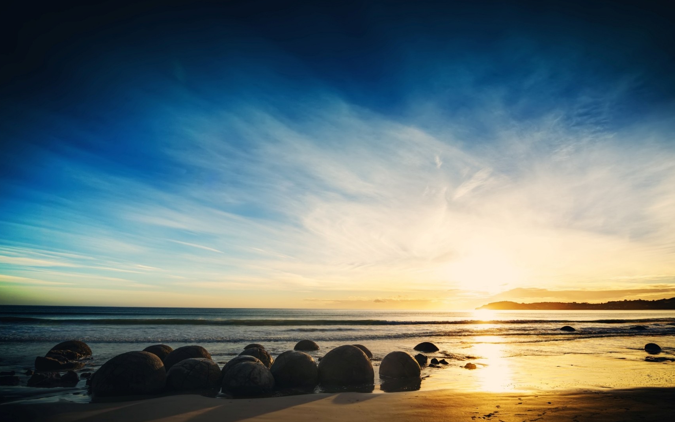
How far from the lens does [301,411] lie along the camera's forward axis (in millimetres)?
7052

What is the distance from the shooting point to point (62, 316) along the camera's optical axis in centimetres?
5563

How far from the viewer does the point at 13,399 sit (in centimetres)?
852

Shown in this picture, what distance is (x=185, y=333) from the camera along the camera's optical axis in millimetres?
27718

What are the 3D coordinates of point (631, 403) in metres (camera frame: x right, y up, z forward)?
(6.72, -4.43, 7.42)

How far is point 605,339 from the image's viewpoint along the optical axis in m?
25.1

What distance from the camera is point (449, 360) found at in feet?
51.2

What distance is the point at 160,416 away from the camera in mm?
6716

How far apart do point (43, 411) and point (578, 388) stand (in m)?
13.0

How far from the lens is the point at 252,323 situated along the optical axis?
40153 mm

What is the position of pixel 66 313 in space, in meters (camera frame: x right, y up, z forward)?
(-53.14, -20.58, 68.27)

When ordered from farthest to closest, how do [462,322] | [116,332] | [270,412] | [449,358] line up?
[462,322] → [116,332] → [449,358] → [270,412]

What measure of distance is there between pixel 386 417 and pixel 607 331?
120ft

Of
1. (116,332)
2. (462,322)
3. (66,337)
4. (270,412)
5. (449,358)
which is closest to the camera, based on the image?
(270,412)

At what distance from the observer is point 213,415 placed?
681 centimetres

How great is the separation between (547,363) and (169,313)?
7843 cm

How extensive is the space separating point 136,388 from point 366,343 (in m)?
16.4

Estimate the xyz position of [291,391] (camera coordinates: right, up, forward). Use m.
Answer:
(-1.30, -5.18, 9.56)

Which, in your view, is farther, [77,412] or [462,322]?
[462,322]

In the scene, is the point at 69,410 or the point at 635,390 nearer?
the point at 69,410

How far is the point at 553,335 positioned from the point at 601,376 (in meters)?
20.8

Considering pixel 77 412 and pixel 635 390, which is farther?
pixel 635 390

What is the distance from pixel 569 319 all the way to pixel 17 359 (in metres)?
69.6
